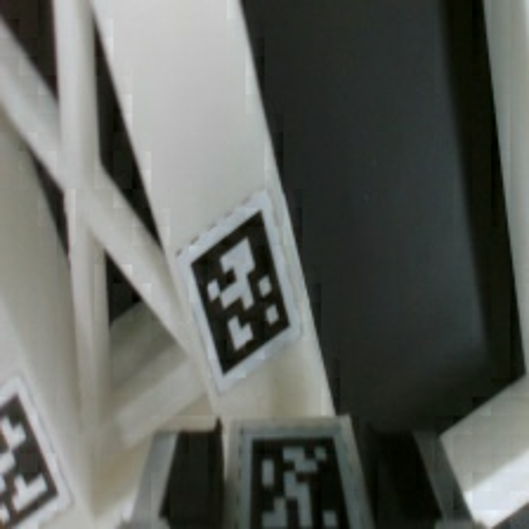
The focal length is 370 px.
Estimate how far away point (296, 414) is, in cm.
10.8
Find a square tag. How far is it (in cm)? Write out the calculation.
Pixel: (237, 284)
Opposite edges: (192, 306), (287, 278)
Apparent size = √((287 - 192)² + (306 - 278)²) = 99 px
True size ≈ 2.6 cm
Distance = focal length × true size / apparent size = 370 × 2.6 / 99 = 9.7 cm
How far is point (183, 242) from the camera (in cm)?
9.6
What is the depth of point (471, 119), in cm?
19.5
